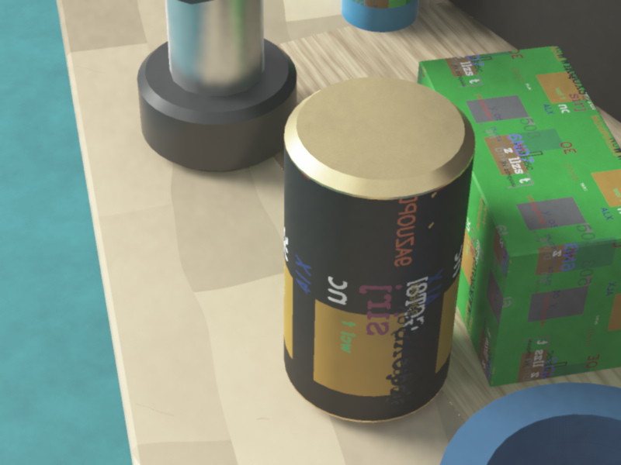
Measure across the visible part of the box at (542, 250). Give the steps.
True span ≈ 14.2 cm
Edges: (507, 51), (564, 375)
Span in pixels = √((564 - 507)² + (375 - 51)²) = 329 px
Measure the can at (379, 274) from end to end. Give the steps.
True span ≈ 13.2 cm
Edges: (379, 77), (379, 421)
Span in pixels = 421 - 77 = 344 px
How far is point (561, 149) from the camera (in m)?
0.546
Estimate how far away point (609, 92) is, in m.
0.661
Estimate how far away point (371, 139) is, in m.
0.470
